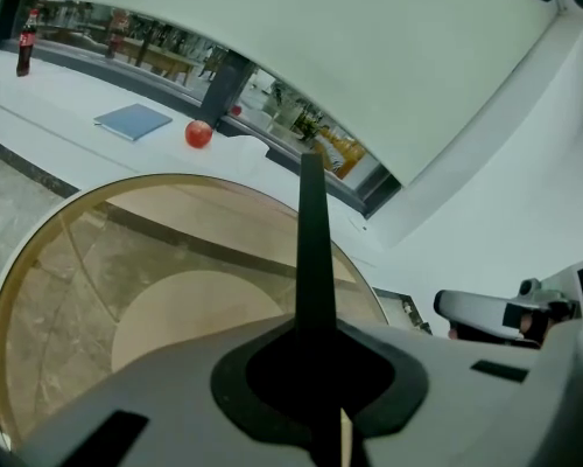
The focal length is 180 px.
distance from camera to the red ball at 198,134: 17.2 inches
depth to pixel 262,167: 25.0 inches
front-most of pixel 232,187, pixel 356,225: pixel 232,187
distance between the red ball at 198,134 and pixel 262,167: 10.1 inches
